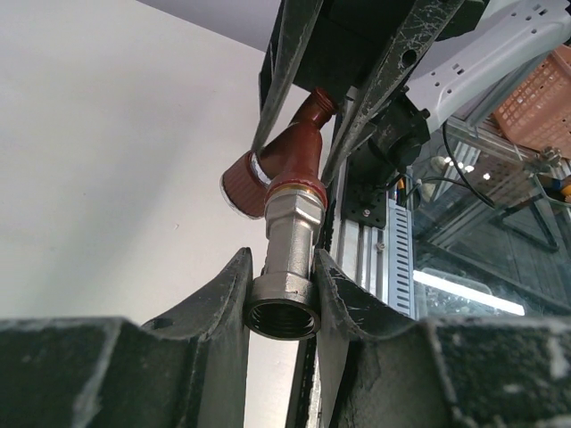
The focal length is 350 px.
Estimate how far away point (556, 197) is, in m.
0.725
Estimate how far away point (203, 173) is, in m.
0.486
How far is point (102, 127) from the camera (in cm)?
47.6
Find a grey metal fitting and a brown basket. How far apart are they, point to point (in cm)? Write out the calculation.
Grey metal fitting: pixel (298, 320), depth ≈ 12.6 cm
Brown basket: pixel (533, 116), depth ≈ 73.3 cm
Difference in the image plane ≈ 57.7 cm
Depth difference = 73.3 - 12.6 = 60.7 cm
Distance = √(difference in the image plane² + depth difference²) = √(57.7² + 60.7²) = 83.7 cm
